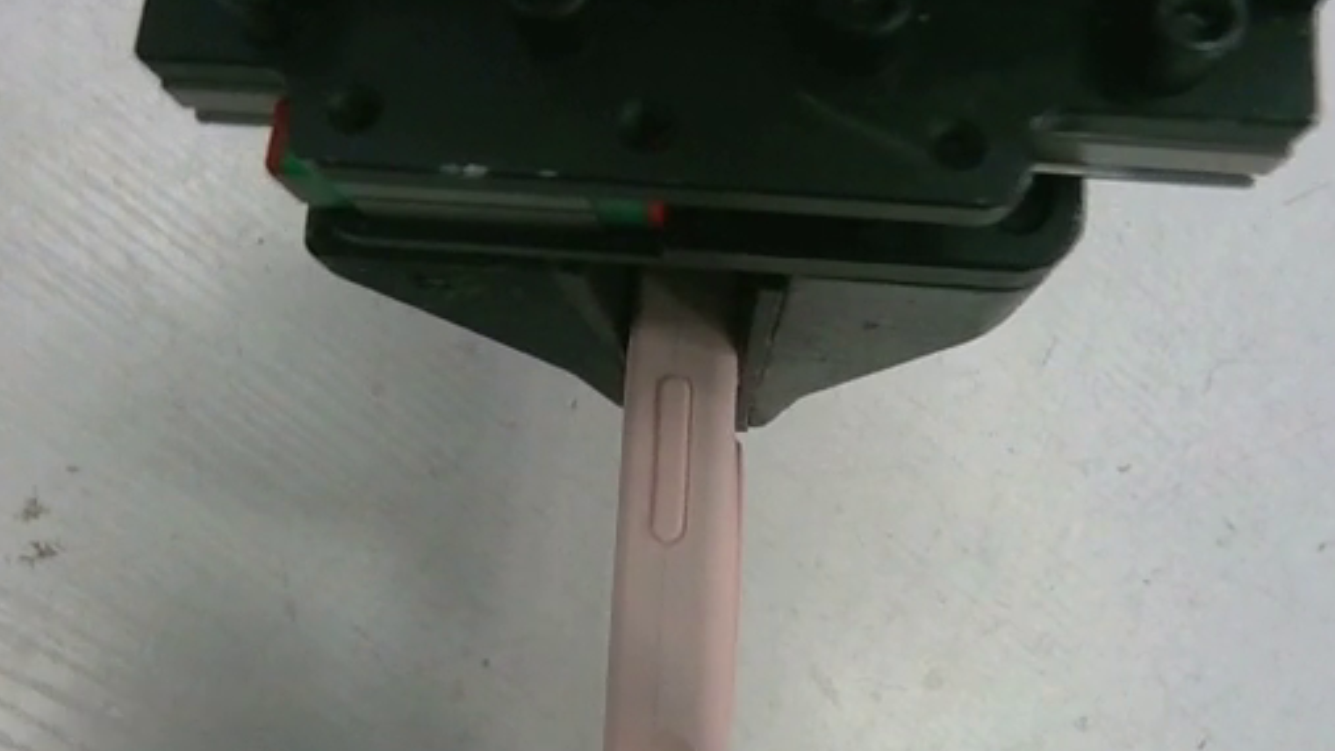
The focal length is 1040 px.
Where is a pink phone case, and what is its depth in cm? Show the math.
Pixel: (675, 549)
Opposite edges: (608, 647), (734, 654)
Span in the image = √((734 - 608)² + (654 - 647)²) = 126 px
True span ≈ 1.1 cm
Depth = focal length × true span / span in the image = 1040 × 1.1 / 126 = 9.1 cm
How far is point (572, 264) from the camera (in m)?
0.07
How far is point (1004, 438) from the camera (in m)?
0.24
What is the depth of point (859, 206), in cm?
6.0
